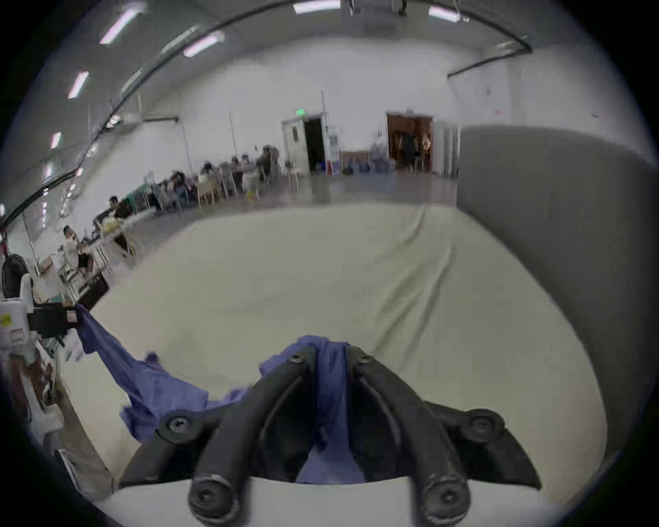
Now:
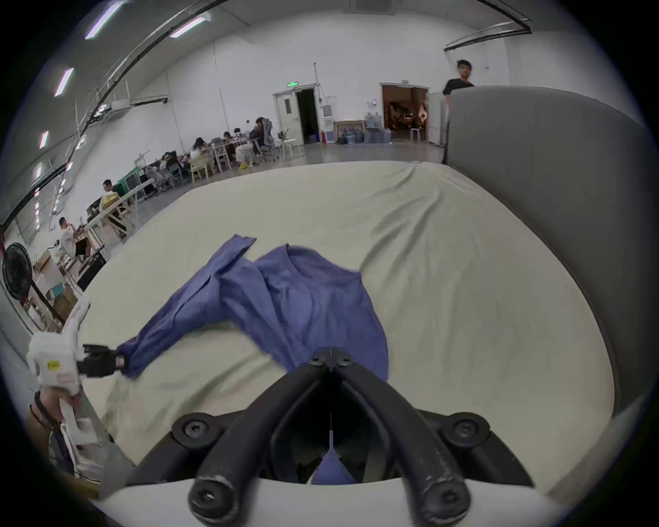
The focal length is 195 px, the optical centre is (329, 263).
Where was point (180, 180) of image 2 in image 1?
[186, 204]
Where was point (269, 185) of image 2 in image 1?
[274, 231]
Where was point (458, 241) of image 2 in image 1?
[471, 314]
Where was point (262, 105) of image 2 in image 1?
[270, 132]
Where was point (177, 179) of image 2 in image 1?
[184, 202]
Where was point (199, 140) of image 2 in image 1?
[207, 164]
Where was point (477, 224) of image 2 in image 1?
[491, 288]
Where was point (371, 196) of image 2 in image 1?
[381, 256]
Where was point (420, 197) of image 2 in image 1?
[432, 256]
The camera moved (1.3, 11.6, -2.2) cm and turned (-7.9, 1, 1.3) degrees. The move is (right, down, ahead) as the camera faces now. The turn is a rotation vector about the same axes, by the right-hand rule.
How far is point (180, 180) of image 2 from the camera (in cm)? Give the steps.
Match in image 1: (186, 204)
Lens distortion: too large to triangulate
Estimated depth ≈ 448.7 cm
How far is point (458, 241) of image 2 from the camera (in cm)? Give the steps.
Match in image 1: (471, 314)
Lens distortion: too large to triangulate
Estimated depth ≈ 41.5 cm
